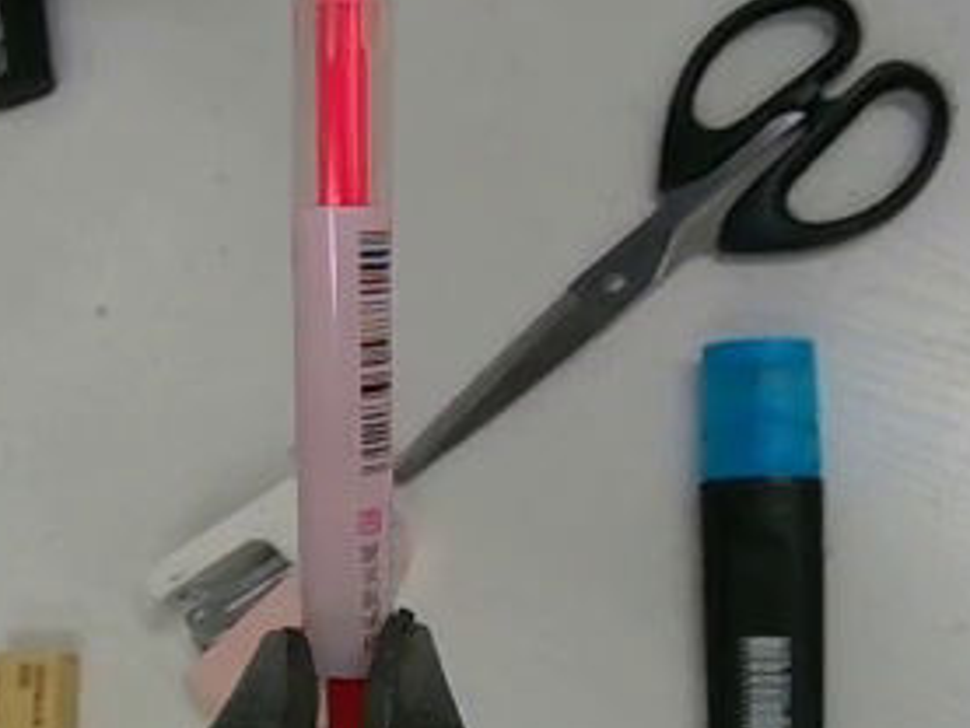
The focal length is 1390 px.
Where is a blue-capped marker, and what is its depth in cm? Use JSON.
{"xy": [761, 383], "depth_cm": 30.6}
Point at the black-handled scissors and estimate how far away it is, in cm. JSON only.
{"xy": [730, 180], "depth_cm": 32.6}
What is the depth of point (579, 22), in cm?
35.0
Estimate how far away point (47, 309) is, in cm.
37.7
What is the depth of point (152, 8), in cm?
38.5
